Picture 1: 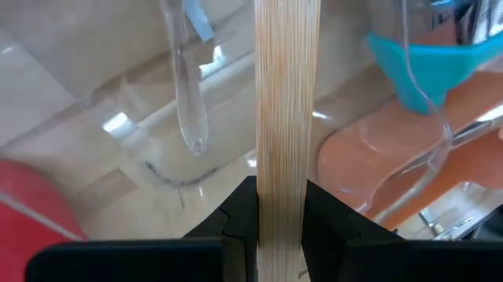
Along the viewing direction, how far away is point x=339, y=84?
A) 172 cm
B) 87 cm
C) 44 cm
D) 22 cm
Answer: D) 22 cm
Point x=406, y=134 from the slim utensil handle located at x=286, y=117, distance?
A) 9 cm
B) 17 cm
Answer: B) 17 cm
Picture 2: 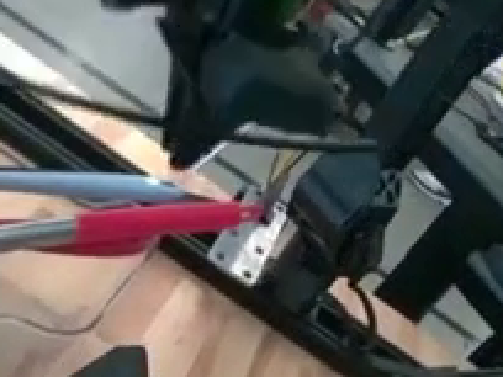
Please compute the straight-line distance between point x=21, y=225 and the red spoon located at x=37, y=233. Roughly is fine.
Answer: 1 cm
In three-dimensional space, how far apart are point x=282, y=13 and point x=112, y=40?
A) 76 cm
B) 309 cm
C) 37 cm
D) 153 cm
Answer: B) 309 cm
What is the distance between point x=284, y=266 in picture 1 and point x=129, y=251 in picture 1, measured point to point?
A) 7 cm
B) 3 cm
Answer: A) 7 cm
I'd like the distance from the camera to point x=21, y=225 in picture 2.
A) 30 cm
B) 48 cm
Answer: B) 48 cm
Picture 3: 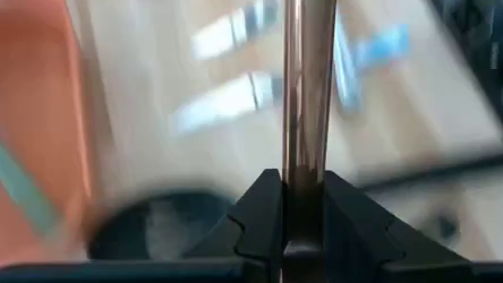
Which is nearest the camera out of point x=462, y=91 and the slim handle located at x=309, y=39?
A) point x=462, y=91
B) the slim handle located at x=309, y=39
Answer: B) the slim handle located at x=309, y=39
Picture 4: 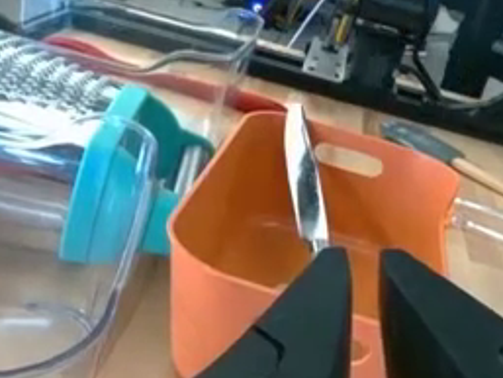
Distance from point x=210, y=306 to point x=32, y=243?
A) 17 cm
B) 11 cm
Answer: B) 11 cm
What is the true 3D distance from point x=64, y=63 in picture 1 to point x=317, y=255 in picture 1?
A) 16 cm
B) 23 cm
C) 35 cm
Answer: A) 16 cm
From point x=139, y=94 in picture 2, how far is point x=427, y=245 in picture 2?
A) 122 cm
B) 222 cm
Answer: B) 222 cm
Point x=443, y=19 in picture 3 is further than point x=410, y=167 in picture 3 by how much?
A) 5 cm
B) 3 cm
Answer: A) 5 cm
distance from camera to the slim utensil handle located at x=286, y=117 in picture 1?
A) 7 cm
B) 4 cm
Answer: A) 7 cm
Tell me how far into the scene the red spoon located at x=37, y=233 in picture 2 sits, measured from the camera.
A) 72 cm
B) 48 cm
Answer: B) 48 cm
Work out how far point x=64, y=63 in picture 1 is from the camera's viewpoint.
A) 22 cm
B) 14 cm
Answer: B) 14 cm
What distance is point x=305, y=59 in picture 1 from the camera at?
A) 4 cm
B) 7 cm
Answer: B) 7 cm
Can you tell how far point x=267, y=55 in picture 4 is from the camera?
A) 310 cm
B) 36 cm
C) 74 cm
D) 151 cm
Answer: C) 74 cm
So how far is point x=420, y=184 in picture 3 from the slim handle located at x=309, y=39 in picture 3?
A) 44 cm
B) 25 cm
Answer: B) 25 cm
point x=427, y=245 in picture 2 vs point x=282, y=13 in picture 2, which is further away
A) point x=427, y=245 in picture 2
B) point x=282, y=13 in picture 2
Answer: A) point x=427, y=245 in picture 2
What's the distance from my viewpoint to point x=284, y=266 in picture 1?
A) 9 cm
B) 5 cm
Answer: A) 9 cm
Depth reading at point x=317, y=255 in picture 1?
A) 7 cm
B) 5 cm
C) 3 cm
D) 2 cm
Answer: A) 7 cm
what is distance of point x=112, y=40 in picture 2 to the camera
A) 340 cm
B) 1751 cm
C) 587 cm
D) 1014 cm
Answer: A) 340 cm
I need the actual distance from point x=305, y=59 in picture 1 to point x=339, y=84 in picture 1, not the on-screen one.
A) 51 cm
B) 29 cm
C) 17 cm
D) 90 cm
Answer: C) 17 cm
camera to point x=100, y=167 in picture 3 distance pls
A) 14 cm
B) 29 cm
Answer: B) 29 cm
